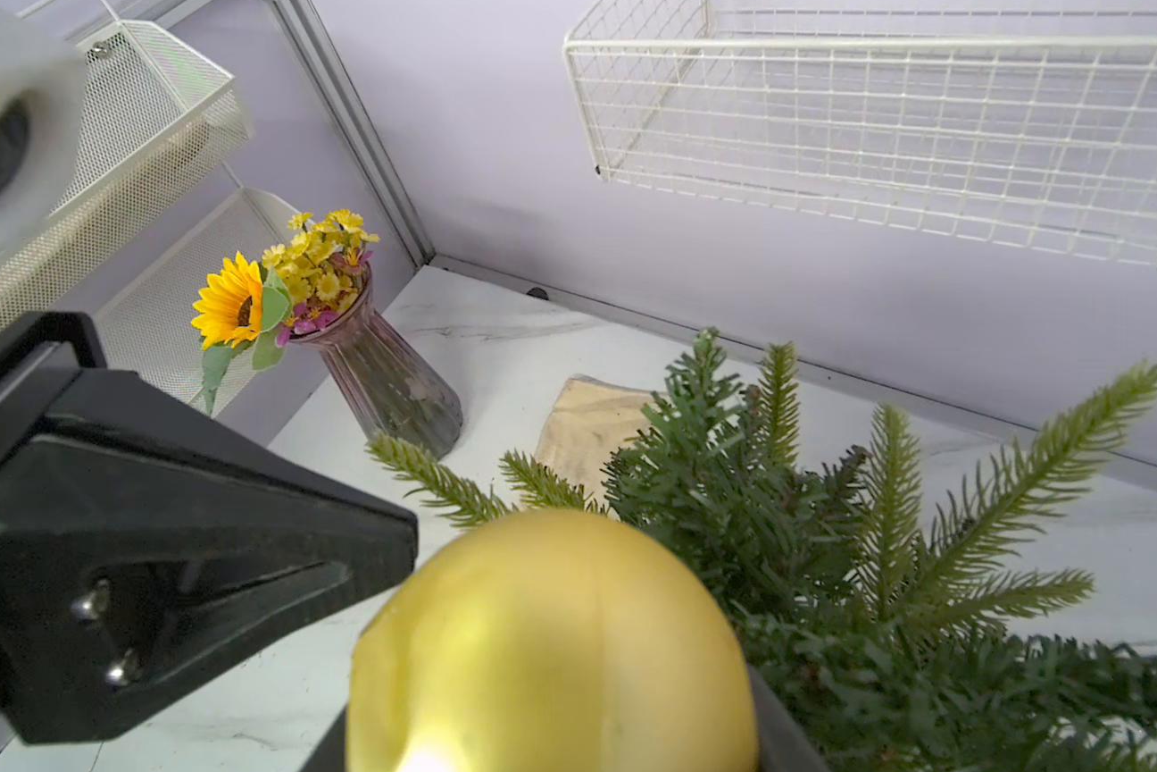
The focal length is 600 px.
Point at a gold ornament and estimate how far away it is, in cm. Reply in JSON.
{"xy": [554, 750], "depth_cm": 6.8}
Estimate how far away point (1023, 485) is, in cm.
19.7
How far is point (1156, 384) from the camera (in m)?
0.176
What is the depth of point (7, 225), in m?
0.090
